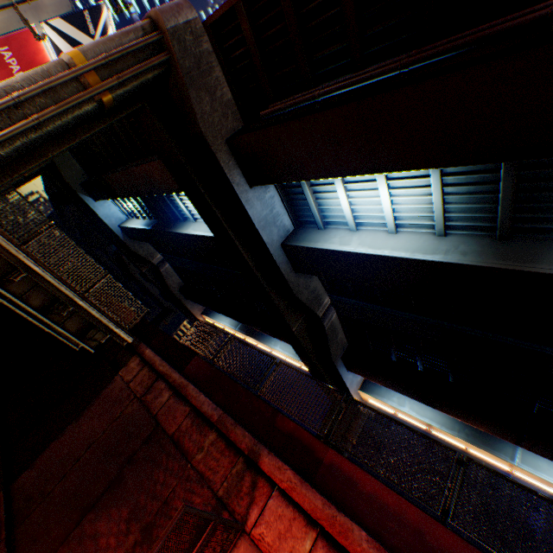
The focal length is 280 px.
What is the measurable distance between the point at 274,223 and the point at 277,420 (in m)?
9.03

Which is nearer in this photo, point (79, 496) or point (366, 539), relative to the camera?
point (366, 539)

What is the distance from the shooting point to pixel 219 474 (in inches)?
269

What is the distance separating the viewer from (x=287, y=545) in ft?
17.5

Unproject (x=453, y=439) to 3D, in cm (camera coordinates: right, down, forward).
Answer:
(1255, 1157, 1964)

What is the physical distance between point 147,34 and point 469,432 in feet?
89.4

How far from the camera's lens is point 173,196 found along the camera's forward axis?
2159 cm

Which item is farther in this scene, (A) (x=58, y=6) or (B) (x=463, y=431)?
(B) (x=463, y=431)

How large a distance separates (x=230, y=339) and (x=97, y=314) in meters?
5.63

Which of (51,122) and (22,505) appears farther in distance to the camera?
(22,505)

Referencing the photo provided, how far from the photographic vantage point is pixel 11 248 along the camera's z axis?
9102mm

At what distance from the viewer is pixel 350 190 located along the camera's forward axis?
1129 centimetres

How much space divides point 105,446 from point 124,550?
130 inches

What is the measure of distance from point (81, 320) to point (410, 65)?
599 inches

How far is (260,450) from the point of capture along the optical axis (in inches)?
262

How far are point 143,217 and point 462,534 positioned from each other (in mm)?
44082

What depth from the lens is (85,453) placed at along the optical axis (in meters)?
9.20

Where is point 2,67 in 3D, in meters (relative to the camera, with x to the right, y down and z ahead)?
(-15.26, -11.61, 15.38)

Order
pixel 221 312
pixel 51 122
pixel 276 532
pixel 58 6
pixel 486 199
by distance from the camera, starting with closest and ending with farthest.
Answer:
pixel 276 532
pixel 51 122
pixel 486 199
pixel 58 6
pixel 221 312

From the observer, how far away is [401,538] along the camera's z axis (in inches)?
193

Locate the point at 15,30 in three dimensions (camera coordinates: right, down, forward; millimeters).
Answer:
(-14121, -13280, 14938)

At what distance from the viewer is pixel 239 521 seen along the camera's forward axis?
19.0 feet

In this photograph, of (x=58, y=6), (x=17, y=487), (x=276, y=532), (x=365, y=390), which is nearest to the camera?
(x=276, y=532)
